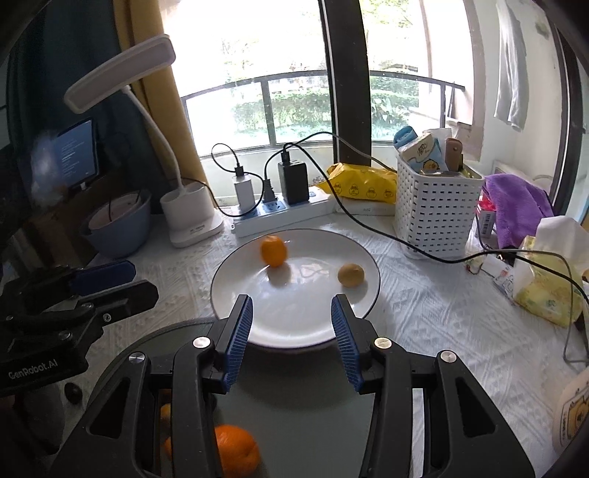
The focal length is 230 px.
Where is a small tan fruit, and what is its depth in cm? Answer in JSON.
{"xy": [351, 274], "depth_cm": 22.8}
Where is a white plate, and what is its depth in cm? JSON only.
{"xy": [313, 324], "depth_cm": 20.6}
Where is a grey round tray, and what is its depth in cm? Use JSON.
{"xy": [295, 412], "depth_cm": 14.1}
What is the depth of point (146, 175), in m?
0.400
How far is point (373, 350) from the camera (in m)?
0.074
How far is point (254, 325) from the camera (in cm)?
21.0
